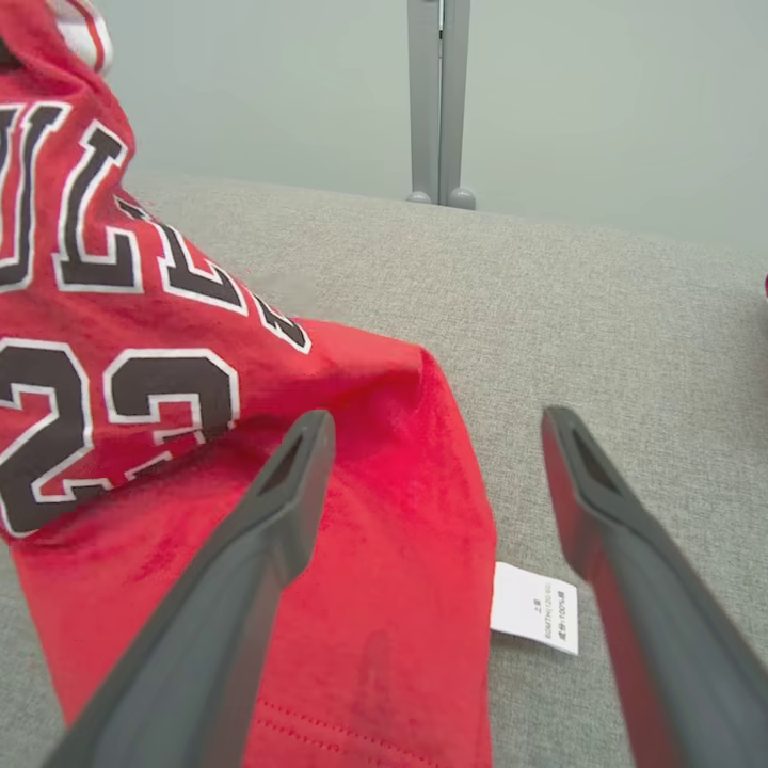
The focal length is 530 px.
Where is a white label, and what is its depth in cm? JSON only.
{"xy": [533, 614], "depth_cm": 17.7}
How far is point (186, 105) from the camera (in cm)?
72.2
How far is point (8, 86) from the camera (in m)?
0.16
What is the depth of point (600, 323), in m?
0.30
